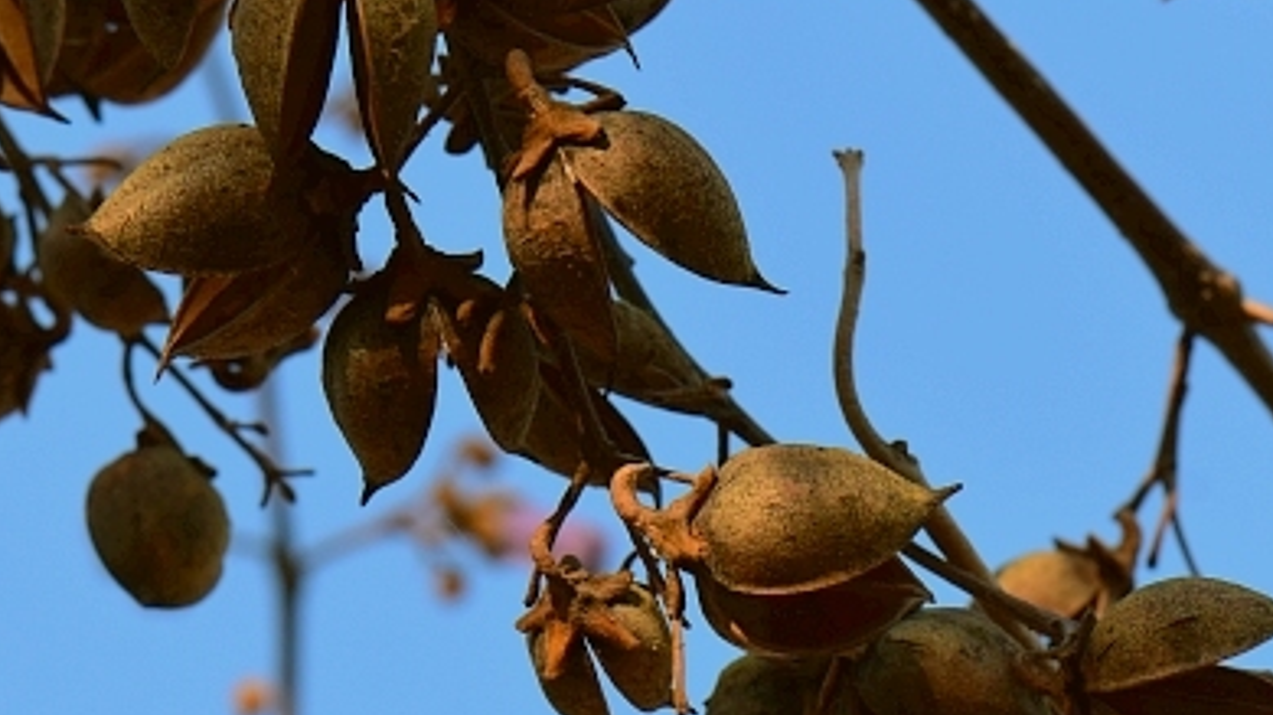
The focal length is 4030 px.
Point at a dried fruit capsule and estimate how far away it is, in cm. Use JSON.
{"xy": [158, 524], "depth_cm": 67.6}
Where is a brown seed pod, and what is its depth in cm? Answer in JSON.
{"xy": [804, 520], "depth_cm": 53.3}
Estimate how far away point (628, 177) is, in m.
0.545
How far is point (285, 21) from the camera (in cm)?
53.3
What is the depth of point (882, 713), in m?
0.559
